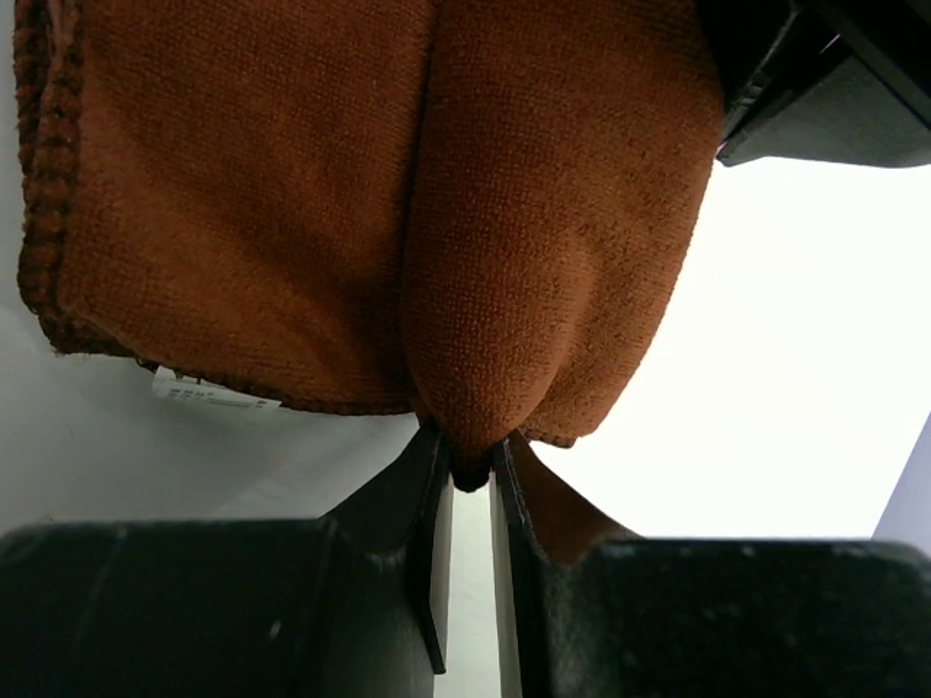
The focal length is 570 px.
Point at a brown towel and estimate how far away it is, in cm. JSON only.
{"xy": [354, 207], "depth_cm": 11.9}
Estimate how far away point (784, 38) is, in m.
0.085
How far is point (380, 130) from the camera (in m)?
0.115
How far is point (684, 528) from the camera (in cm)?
28.8
